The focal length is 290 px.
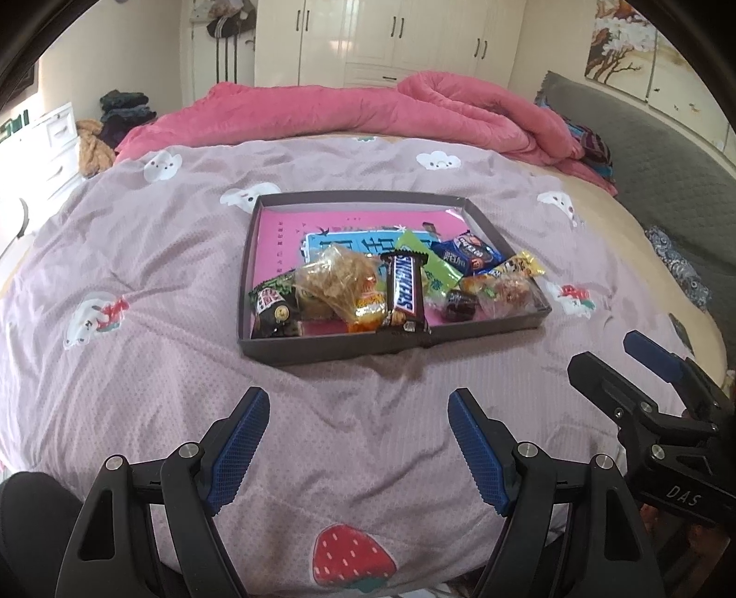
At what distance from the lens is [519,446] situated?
2.80 inches

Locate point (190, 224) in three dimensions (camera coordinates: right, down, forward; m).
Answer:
(-0.227, -0.100, 0.311)

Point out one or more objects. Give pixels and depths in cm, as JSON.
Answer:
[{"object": "tray", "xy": [321, 353], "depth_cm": 21.8}]

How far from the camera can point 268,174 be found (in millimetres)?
412

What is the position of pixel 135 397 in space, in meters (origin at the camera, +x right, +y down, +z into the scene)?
(-0.193, 0.078, 0.169)

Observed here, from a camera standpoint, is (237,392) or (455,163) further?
(455,163)

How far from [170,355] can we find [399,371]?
19.6cm

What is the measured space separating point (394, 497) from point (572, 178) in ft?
4.544

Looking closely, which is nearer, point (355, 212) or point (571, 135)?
point (355, 212)

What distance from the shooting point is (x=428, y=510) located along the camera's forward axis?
15.3cm

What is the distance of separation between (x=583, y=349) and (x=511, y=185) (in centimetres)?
39.5

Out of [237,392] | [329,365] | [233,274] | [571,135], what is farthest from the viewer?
[571,135]

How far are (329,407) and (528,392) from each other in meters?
0.177

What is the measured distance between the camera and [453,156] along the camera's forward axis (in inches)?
21.48

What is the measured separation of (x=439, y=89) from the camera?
2.797 feet

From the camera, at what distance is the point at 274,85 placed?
194.6cm

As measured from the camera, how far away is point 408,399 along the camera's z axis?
212 millimetres

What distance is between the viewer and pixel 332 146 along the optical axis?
514mm
